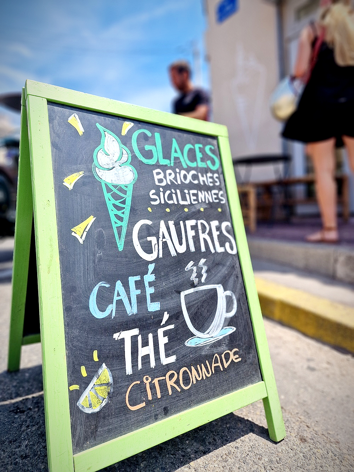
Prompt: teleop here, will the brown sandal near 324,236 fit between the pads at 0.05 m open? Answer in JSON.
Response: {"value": false}

